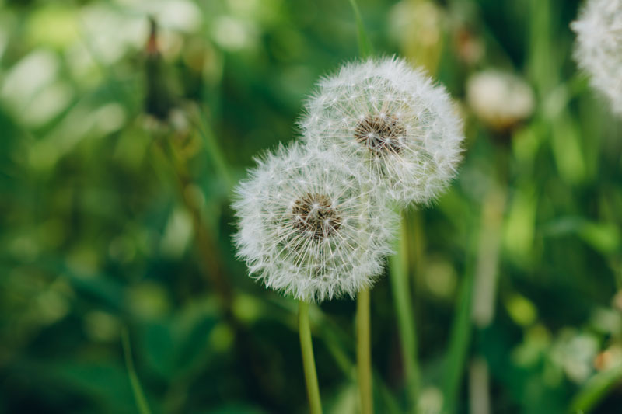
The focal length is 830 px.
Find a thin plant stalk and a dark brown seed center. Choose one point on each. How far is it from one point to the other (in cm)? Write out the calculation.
Thin plant stalk: at (405, 316), depth: about 24.3 cm
Dark brown seed center: at (380, 133), depth: about 20.4 cm
Gap in the image plane: about 5.1 cm
Depth gap = 24.3 - 20.4 = 3.9 cm
Straight-line distance = sqrt(gap in the image plane^2 + depth gap^2) = sqrt(5.1^2 + 3.9^2) = 6.4 cm
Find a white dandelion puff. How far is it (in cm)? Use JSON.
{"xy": [311, 224], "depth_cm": 20.0}
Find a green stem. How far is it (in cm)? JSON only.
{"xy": [459, 346], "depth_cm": 25.5}
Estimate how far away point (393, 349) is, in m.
0.323
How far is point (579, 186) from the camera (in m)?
0.333
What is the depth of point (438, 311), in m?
0.343
